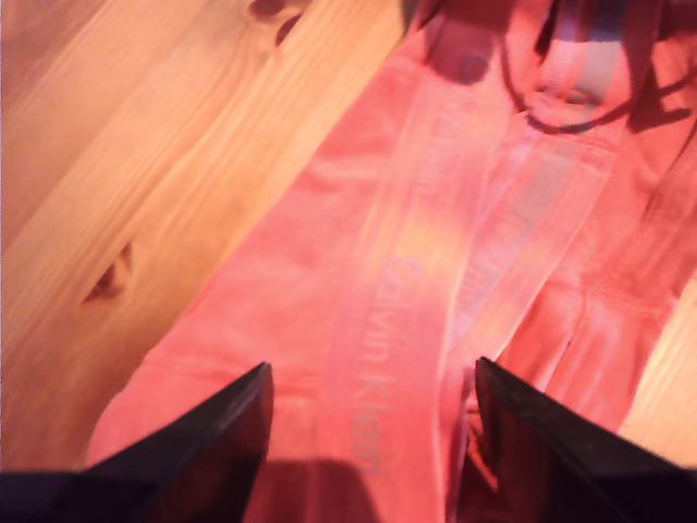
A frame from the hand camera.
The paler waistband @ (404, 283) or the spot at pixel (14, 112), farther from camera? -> the spot at pixel (14, 112)
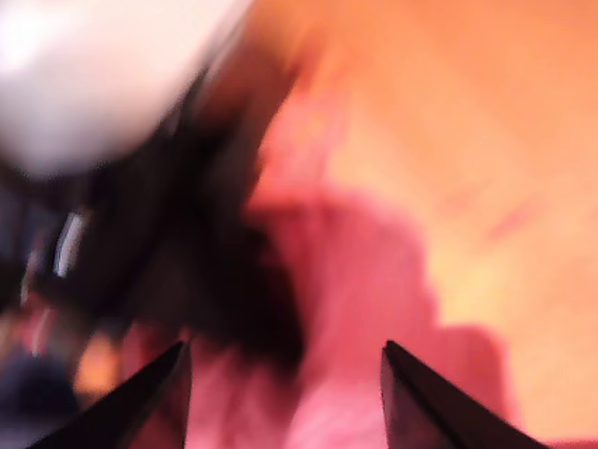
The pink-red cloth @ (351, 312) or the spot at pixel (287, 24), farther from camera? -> the spot at pixel (287, 24)
